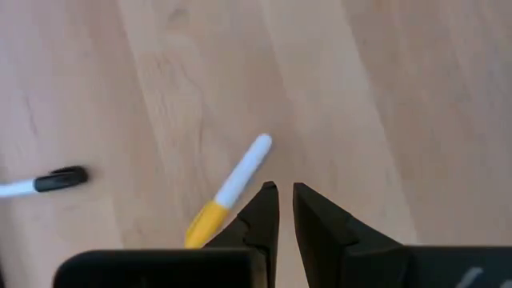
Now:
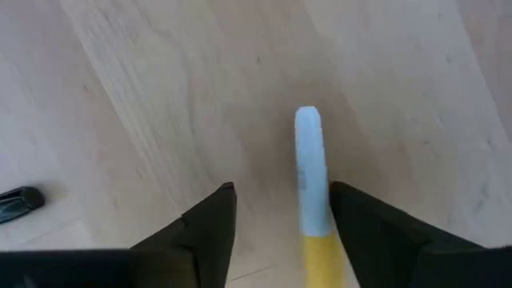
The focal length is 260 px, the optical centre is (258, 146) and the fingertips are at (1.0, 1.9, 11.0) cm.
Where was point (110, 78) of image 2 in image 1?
[152, 103]
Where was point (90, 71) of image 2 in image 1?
[140, 96]
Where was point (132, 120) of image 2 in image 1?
[161, 133]
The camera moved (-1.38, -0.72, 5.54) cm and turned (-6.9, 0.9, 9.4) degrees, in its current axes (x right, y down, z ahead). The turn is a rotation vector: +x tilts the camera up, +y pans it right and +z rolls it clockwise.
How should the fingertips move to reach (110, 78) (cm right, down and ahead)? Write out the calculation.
In image 1: (152, 103)
Lens distortion: small
Corrected for the turn = (152, 103) rotated by (6.9, -0.9, -9.4) degrees = (136, 89)
Parallax in x = 136 − 110 = 26 px
Pixels from centre = 136 − 258 = -122 px
Depth = (focal length × move right − pixels from centre × move ahead) / parallax = (260 × (-1.38) − (-122) × 5.54) / 26 = (-358.8 − (-675.88)) / 26 = 317.08 / 26 = 12.2 cm
Right of the camera = (x − centre x) × depth / focal length = (110 − 258) × 12.2 / 260 = -6.9 cm
Down from the camera = (y − centre y) × depth / focal length = (78 − 146) × 12.2 / 260 = -3.2 cm
From the fingertips = (right, down, depth) − fingertips = (-6.9, -3.2, 12.2) − (1.0, 1.9, 11.0) = (-7.9, -5.1, 1.2) cm
Between the fingers? no
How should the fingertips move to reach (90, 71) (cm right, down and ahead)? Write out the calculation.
In image 1: (140, 96)
Lens distortion: small
Corrected for the turn = (140, 96) rotated by (6.9, -0.9, -9.4) degrees = (122, 84)
Parallax in x = 122 − 90 = 32 px
Pixels from centre = 122 − 258 = -136 px
Depth = (focal length × move right − pixels from centre × move ahead) / parallax = (260 × (-1.38) − (-136) × 5.54) / 32 = (-358.8 − (-753.44)) / 32 = 394.64 / 32 = 12.3 cm
Right of the camera = (x − centre x) × depth / focal length = (90 − 258) × 12.3 / 260 = -7.9 cm
Down from the camera = (y − centre y) × depth / focal length = (71 − 146) × 12.3 / 260 = -3.5 cm
From the fingertips = (right, down, depth) − fingertips = (-7.9, -3.5, 12.3) − (1.0, 1.9, 11.0) = (-8.9, -5.4, 1.3) cm
Between the fingers? no
